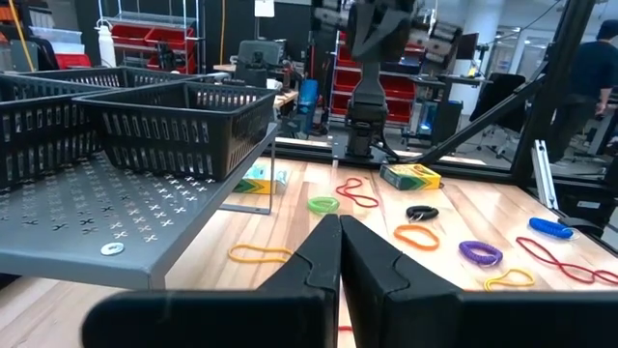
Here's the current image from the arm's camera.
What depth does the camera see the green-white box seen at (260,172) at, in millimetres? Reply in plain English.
Roughly 550 millimeters.
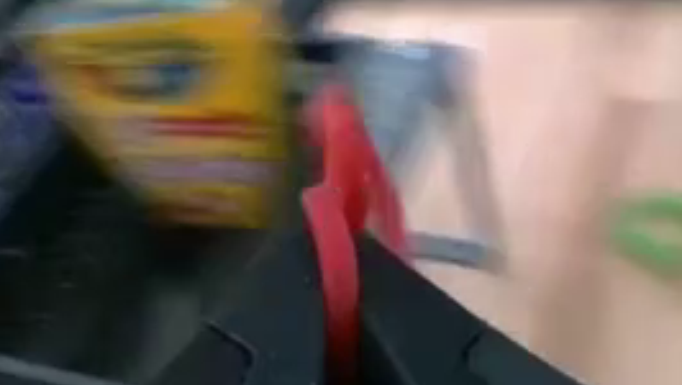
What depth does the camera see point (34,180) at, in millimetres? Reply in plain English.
Roughly 294 millimeters.
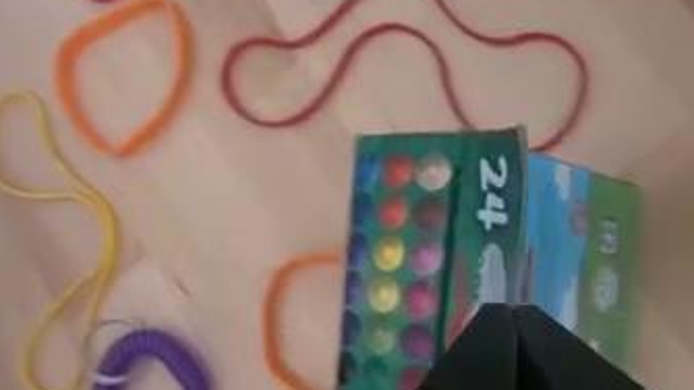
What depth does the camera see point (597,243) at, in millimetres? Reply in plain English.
Roughly 178 millimeters.
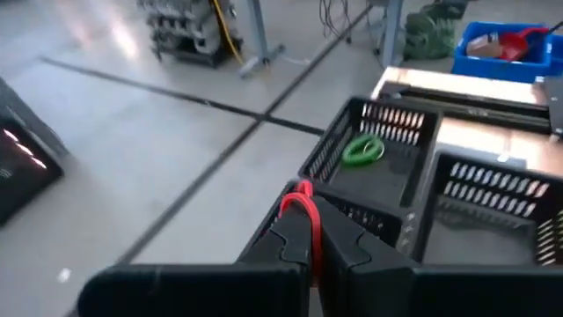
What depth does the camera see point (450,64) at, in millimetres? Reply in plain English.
Roughly 2196 millimeters.
